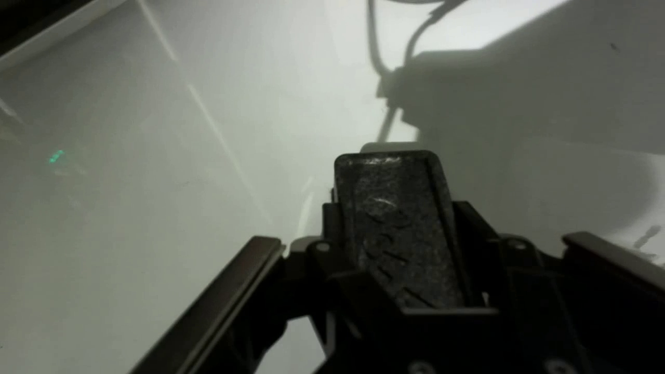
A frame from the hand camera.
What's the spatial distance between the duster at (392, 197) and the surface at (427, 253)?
2.7 centimetres
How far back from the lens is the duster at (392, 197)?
15.8 centimetres
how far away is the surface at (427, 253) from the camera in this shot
14.5 centimetres
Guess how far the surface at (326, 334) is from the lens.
11.1 centimetres
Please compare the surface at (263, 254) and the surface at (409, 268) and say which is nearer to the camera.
the surface at (263, 254)
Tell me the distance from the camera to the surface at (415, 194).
16.0 centimetres
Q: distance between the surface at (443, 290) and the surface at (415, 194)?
4.1 centimetres
